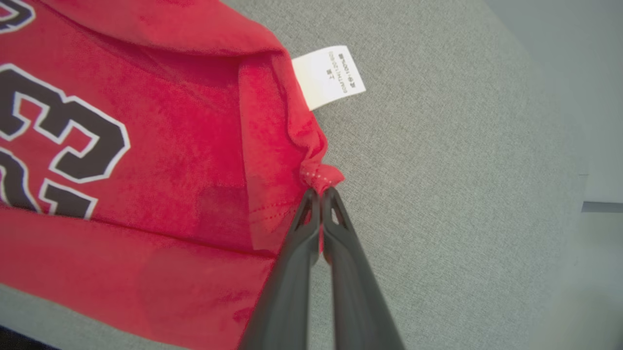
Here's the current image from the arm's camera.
For the log: distance between the surface at (x=236, y=71) and the surface at (x=90, y=134) in cm? Straight line: 9.3 centimeters.
Compare the depth of the surface at (x=467, y=80) and the surface at (x=90, y=134); which is closer to the camera? That would be the surface at (x=90, y=134).
Tell me the distance between the camera and the surface at (x=383, y=185). (in cm) Depth: 19.9 centimeters.
Compute the depth of the surface at (x=97, y=56) in camera coordinates. (in cm) About 13.6 centimeters.
Could you tell me how far apart the surface at (x=383, y=185) and the surface at (x=467, y=80) really are in cm? It's about 14.5 centimeters.
Of the surface at (x=236, y=71) and the surface at (x=562, y=310), which lies nearer to the camera? The surface at (x=236, y=71) sits closer.
Let me check the distance from the surface at (x=97, y=56) to the surface at (x=562, y=310). (in cm) That's roughly 55.0 centimeters.
